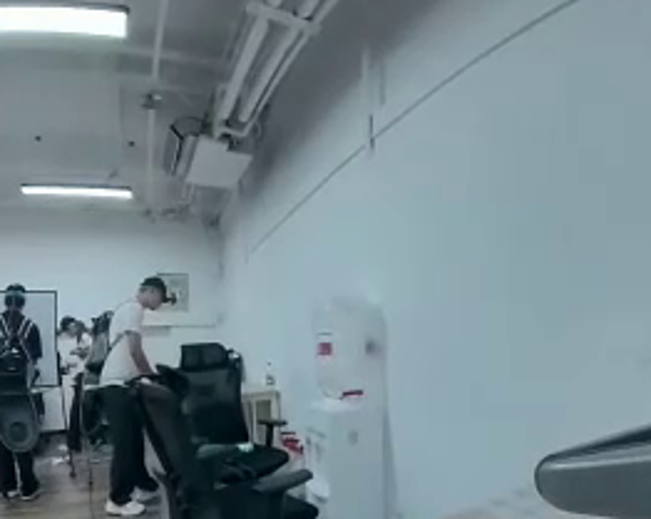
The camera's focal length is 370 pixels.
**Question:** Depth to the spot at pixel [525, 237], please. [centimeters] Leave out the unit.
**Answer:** 101.0

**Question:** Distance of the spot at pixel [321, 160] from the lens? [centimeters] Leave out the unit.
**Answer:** 234.3

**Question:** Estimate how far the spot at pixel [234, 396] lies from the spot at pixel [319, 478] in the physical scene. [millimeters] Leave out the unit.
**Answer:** 1083

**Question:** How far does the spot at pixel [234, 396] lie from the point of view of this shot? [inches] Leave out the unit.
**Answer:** 93.2

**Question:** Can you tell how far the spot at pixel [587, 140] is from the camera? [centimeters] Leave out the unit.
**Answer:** 86.4

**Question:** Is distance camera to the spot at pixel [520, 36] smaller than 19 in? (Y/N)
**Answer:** N.

